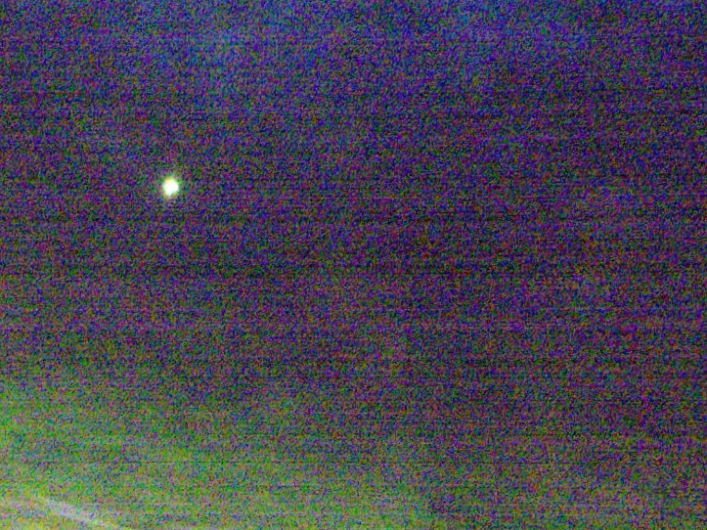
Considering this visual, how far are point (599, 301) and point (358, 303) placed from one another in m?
3.14

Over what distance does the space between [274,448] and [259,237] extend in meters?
5.13

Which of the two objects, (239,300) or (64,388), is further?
(239,300)

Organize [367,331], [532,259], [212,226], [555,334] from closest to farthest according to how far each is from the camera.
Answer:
[555,334], [367,331], [532,259], [212,226]

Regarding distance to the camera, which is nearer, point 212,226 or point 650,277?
point 650,277

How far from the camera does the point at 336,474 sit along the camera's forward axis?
10153 mm

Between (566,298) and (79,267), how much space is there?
7.21 m

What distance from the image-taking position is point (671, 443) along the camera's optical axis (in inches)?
397

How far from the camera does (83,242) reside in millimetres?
15427

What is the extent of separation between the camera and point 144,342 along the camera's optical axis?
1263cm

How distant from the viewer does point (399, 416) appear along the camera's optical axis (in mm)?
10973

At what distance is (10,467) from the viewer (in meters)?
10.0

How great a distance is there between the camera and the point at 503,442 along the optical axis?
1039 cm

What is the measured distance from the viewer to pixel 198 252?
585 inches

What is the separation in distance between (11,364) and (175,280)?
2847 mm

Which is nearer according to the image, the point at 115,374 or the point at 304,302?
the point at 115,374

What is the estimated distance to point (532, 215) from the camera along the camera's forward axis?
1406 cm

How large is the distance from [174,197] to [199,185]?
456 millimetres

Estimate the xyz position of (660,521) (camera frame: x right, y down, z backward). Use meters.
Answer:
(2.80, 2.28, -9.04)

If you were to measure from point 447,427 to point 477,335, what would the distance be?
6.18ft

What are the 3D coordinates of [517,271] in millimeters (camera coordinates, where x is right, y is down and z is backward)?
(2172, 104, -13364)

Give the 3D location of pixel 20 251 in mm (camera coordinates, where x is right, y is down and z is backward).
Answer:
(-5279, -214, -14879)

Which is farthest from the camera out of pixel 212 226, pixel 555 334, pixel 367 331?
pixel 212 226
